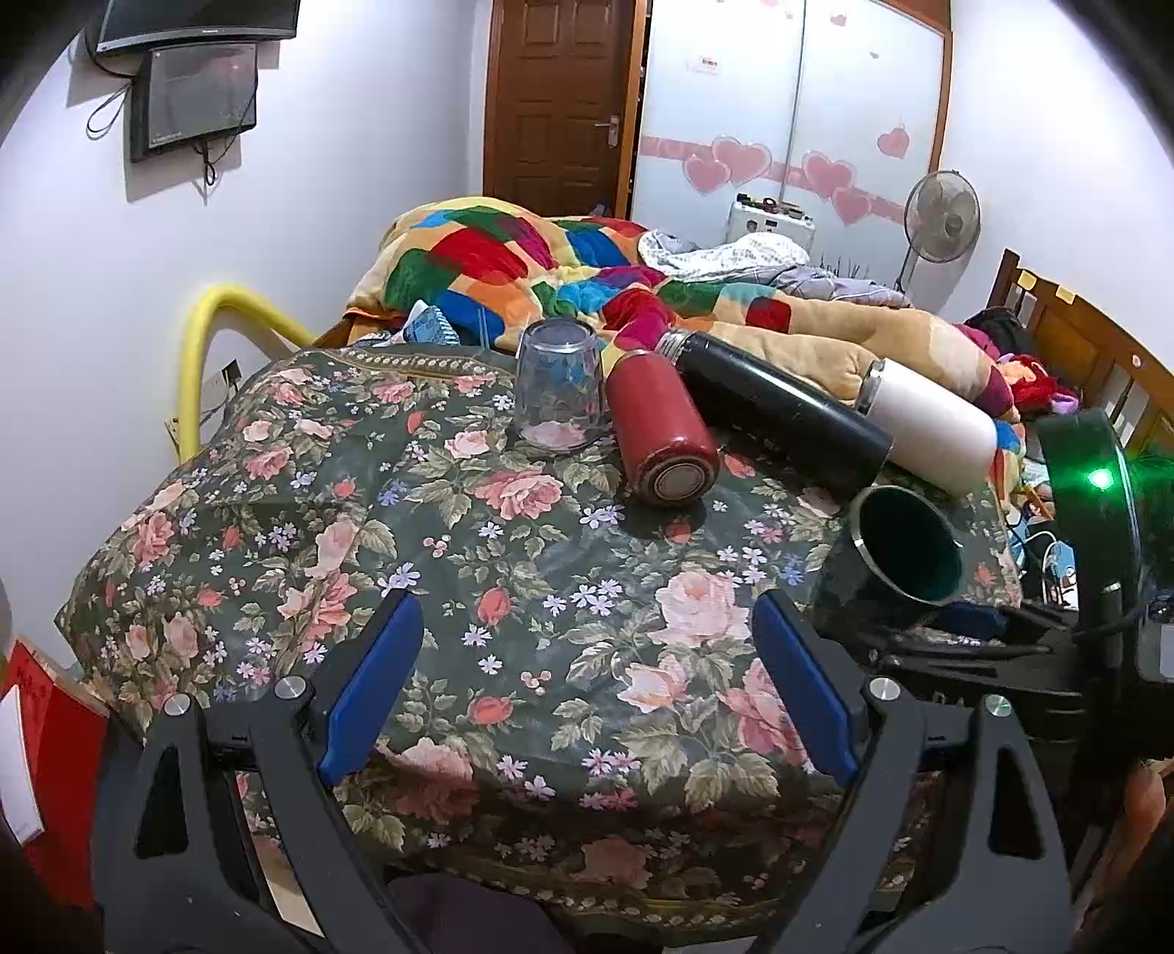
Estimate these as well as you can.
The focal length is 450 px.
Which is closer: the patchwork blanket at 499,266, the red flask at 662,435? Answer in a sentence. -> For the patchwork blanket at 499,266 versus the red flask at 662,435, closer to the camera is the red flask.
